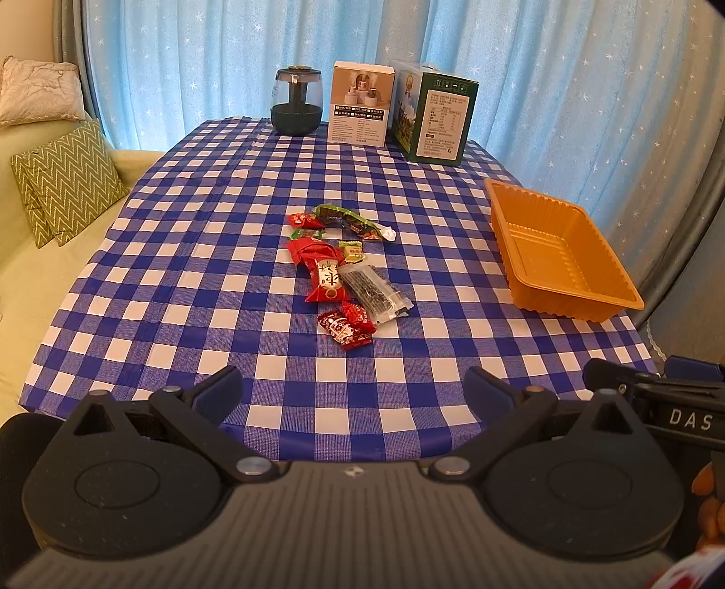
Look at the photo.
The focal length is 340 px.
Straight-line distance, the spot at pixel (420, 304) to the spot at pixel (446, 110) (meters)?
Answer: 0.453 m
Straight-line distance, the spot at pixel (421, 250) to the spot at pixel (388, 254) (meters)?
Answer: 0.050 m
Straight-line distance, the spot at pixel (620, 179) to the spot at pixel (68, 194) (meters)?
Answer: 1.940 m
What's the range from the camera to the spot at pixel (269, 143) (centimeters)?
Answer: 68.8 cm
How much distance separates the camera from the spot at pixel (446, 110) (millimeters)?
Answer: 604 mm
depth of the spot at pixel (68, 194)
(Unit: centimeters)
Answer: 83.6 cm
